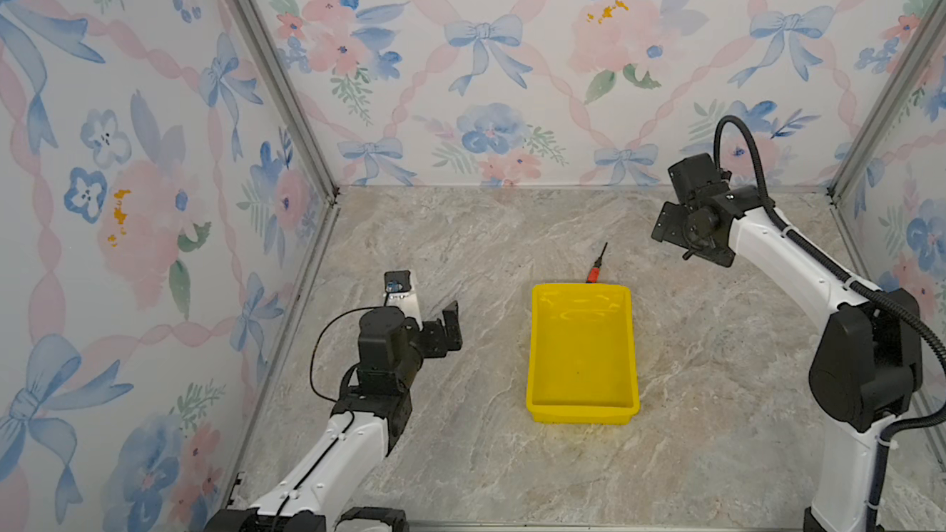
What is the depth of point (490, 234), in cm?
114.4
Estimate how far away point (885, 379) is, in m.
0.538
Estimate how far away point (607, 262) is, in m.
1.100
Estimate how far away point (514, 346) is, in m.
0.980
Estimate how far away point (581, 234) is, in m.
1.147
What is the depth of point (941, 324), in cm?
93.6
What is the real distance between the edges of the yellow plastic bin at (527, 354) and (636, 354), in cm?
18.2
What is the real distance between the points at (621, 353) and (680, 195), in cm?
28.9
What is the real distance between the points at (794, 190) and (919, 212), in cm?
29.0
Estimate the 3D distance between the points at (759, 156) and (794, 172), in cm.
62.9
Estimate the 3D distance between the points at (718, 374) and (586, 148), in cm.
54.8
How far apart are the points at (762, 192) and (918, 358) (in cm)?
24.3
